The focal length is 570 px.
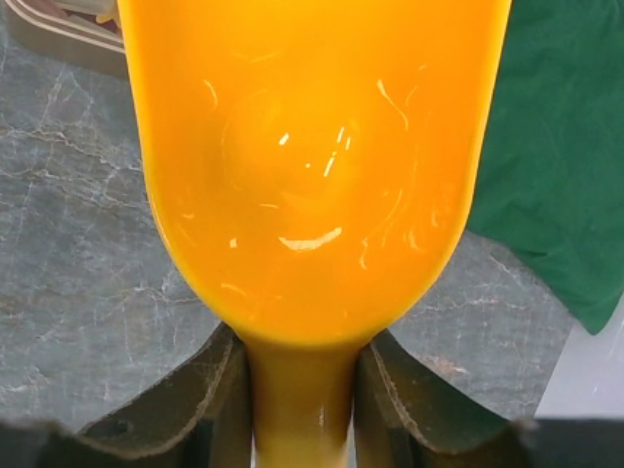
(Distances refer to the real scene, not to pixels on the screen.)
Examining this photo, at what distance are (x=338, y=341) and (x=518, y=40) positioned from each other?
0.329 m

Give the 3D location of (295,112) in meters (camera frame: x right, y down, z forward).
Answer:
(-0.003, -0.020, 0.094)

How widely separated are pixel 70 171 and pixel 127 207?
3.2cm

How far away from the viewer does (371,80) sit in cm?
9.1

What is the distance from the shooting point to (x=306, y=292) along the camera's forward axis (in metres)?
0.106

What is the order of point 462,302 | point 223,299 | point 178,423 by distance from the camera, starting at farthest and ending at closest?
point 462,302
point 223,299
point 178,423

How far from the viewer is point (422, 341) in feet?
1.253

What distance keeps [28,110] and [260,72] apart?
0.217 meters

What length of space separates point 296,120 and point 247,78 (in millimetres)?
10

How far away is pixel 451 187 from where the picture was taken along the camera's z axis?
0.324ft

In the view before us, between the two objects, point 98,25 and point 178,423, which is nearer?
point 178,423

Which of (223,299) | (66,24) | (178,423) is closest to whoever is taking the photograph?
(178,423)

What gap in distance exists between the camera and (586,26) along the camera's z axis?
39.6 cm

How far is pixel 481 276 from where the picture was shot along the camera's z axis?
40.2 centimetres

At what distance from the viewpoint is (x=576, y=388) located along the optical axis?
0.460 m

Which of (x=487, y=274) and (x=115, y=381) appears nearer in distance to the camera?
(x=115, y=381)

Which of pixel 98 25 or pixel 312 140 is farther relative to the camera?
pixel 98 25

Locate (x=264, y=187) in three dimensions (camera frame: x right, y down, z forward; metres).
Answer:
(-0.008, -0.008, 0.099)

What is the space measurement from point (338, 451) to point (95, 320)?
0.638 feet

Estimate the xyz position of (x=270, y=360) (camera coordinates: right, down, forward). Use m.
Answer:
(-0.008, 0.025, 0.114)

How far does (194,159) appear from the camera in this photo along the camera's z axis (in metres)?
0.099

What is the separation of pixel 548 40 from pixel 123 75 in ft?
0.910

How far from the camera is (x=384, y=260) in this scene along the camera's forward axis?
0.104 metres
